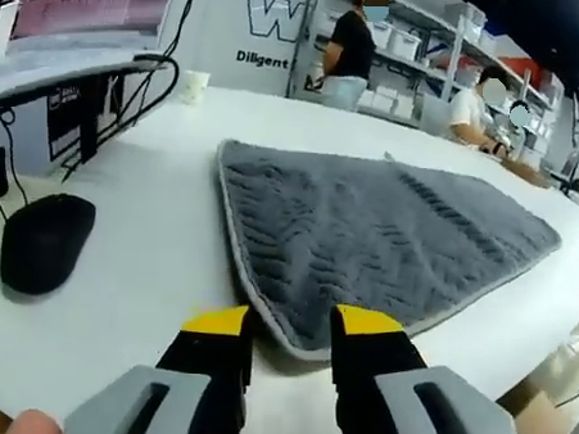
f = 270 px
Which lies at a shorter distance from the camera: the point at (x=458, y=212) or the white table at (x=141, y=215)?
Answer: white table at (x=141, y=215)
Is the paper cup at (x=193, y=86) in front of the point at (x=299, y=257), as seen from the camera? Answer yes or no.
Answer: No.
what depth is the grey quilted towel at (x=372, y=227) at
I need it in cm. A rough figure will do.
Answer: 27
